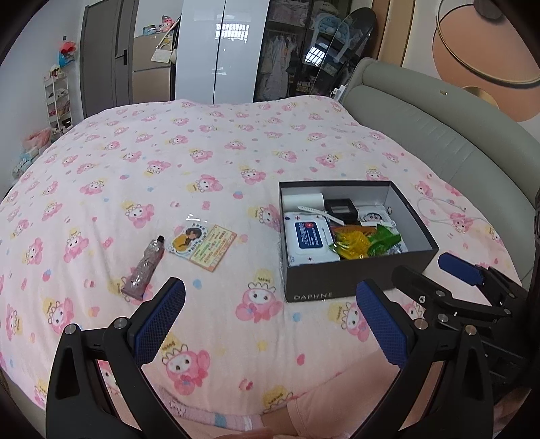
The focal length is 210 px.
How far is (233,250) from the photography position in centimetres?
41.0

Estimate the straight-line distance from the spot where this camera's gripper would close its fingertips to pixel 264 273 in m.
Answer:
0.26

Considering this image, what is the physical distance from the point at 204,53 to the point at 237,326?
203.2 centimetres

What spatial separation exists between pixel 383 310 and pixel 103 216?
0.56 m

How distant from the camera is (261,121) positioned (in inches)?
40.05

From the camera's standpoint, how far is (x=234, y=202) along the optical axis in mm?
521

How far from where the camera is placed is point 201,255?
15.18 inches

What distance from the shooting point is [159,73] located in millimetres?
1411

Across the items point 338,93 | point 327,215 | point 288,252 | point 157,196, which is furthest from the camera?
point 338,93

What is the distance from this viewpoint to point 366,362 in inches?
10.82

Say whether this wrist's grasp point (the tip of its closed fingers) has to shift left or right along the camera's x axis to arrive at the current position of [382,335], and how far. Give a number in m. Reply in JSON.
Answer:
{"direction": "right", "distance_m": 0.051}

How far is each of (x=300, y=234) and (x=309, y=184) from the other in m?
0.14

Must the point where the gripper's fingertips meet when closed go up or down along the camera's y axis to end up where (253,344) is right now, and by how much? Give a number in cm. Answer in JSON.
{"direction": "down", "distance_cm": 16.3}

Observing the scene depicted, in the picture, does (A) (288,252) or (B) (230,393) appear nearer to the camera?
(B) (230,393)

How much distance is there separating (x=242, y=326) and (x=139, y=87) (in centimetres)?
225.7

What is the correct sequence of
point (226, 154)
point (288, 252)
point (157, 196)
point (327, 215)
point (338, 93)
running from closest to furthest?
point (288, 252)
point (327, 215)
point (157, 196)
point (226, 154)
point (338, 93)

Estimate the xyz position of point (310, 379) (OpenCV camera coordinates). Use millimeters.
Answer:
(70, 262, 264)

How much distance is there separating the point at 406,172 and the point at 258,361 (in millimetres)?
760

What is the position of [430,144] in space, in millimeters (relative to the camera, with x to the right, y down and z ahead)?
(671, -314, 621)

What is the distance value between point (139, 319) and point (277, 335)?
29.3 centimetres

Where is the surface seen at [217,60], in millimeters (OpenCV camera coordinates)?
(-455, -1440, 1424)

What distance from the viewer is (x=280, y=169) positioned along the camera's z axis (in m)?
0.68

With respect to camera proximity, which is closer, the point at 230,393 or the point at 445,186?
the point at 230,393

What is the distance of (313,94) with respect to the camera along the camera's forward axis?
71.75 inches

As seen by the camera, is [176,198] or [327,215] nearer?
[327,215]

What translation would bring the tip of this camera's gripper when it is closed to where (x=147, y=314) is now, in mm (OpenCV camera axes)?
(-50, 5, -61)

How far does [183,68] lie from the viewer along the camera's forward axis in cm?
141.1
